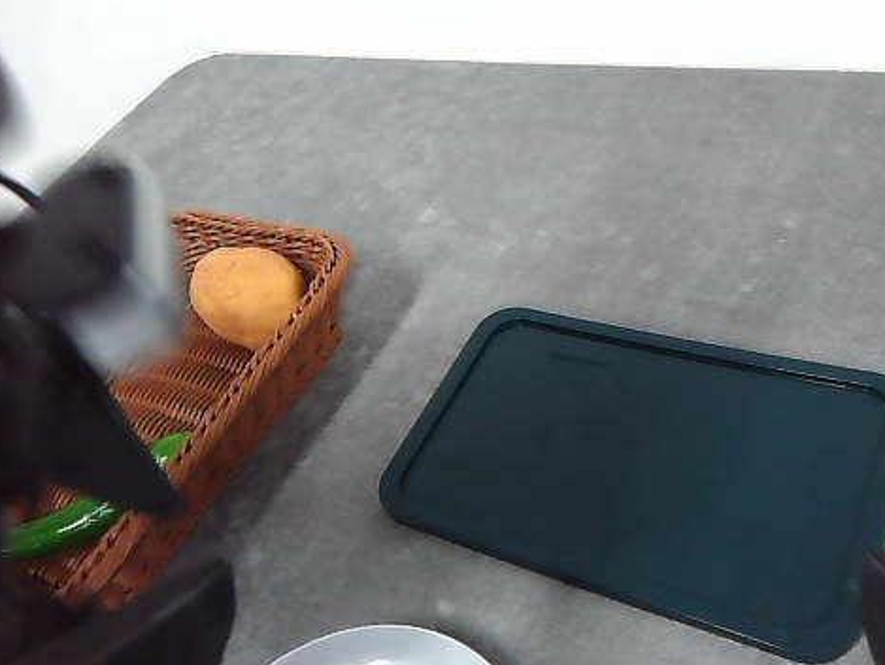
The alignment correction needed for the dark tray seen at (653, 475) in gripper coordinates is 2 in right and 6 in down.
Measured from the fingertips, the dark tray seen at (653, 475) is 13 in away.
